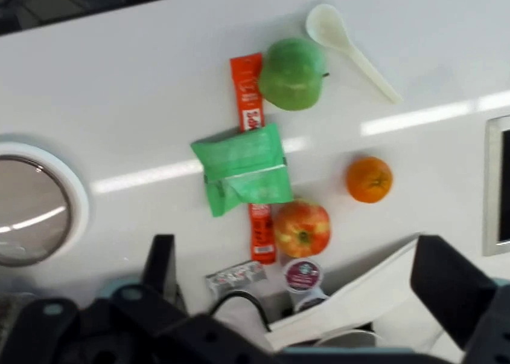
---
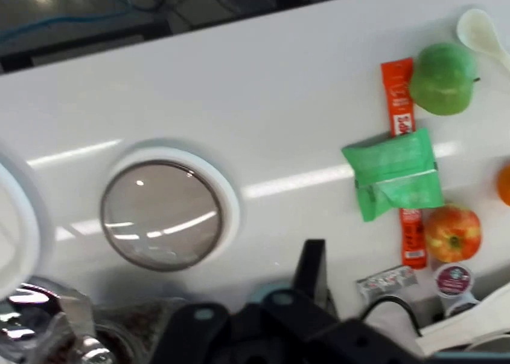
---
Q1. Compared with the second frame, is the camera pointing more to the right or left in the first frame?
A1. Right.

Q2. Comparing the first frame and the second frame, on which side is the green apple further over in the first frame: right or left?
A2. Left.

